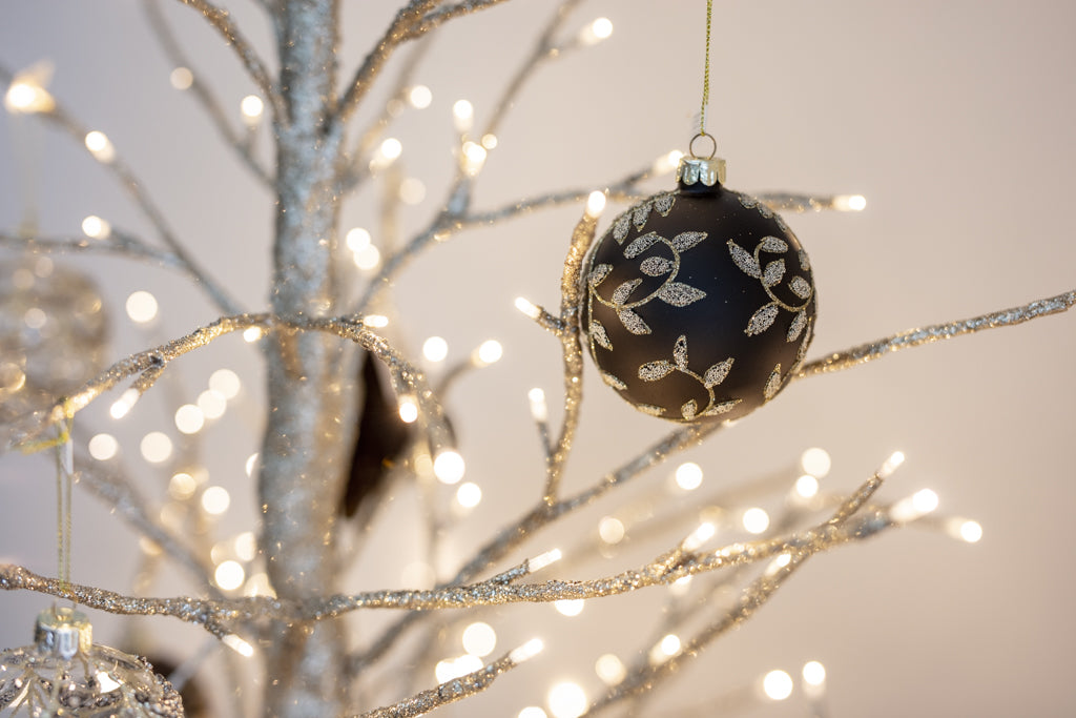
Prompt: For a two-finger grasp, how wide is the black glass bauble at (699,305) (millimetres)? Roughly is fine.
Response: 80

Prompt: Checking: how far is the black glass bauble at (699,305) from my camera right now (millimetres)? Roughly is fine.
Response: 531

